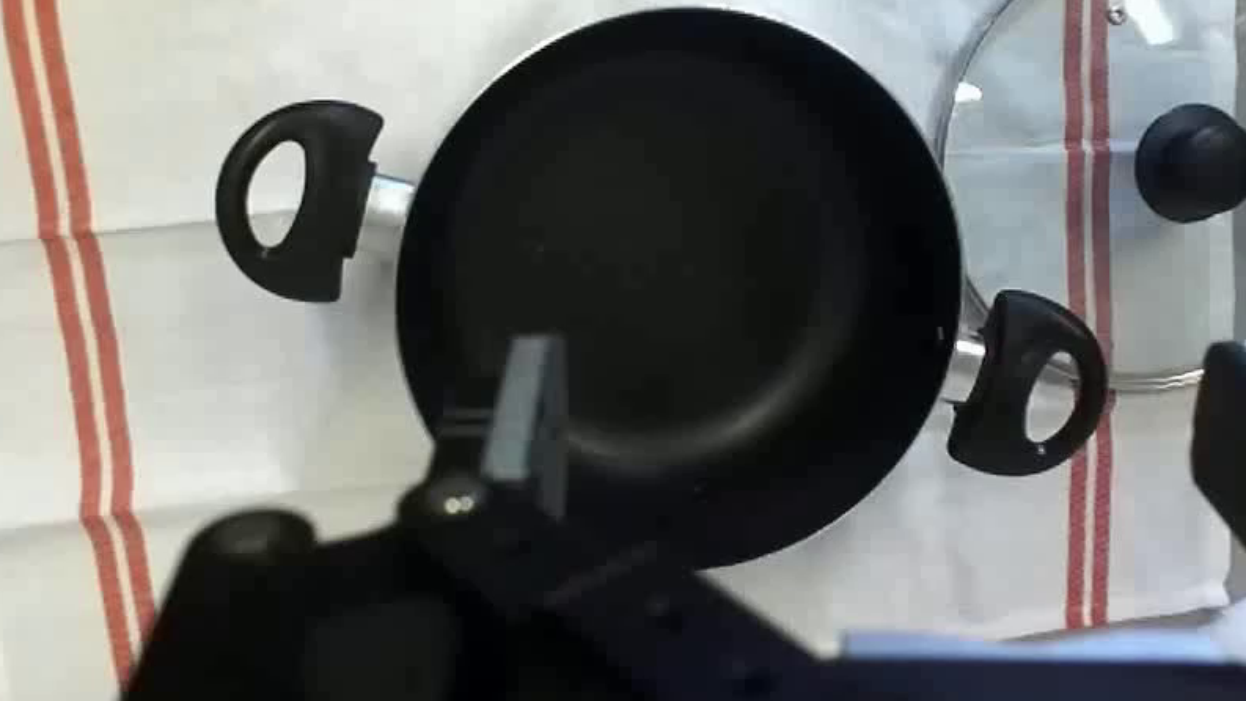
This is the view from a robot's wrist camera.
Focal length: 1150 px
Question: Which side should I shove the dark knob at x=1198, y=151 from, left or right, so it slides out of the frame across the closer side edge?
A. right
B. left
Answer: B.

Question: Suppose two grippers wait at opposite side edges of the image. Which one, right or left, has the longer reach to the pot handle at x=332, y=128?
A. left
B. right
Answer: B.

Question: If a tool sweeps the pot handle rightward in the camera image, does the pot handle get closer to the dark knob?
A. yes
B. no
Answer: A.

